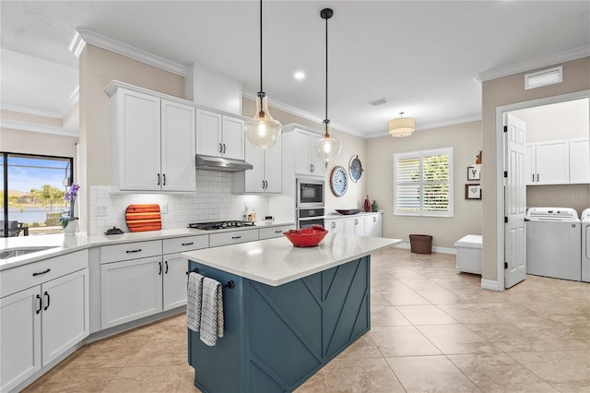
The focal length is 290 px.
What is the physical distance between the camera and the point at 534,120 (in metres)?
5.01

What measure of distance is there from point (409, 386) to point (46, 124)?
707 centimetres

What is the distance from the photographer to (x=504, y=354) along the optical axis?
2.35 meters

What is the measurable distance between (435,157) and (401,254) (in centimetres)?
235

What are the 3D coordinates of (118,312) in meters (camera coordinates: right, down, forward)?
(-1.64, 1.08, 2.65)

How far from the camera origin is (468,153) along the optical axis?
6070mm

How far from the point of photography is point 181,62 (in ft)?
11.6

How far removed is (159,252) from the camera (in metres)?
2.92

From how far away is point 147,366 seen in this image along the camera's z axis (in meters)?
2.21

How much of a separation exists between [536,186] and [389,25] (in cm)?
425

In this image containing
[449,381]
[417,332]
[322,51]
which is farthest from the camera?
[322,51]

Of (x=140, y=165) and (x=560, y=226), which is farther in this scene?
(x=560, y=226)

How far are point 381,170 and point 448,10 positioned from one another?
495 cm

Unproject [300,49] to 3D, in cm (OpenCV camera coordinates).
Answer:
(7, -167, 325)

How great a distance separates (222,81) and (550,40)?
3.85 meters

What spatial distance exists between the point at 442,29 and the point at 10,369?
4.42 metres

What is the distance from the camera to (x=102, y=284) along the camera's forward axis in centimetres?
257

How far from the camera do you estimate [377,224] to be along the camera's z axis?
7.10 meters

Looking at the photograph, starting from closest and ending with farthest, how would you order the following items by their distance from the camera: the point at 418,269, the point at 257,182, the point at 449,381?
the point at 449,381
the point at 257,182
the point at 418,269

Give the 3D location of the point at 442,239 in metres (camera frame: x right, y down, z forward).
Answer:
(3.31, 0.97, 6.43)

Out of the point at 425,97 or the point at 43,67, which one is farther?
the point at 425,97

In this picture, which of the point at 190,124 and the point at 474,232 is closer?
the point at 190,124

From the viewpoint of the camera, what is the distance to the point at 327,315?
2.23 meters
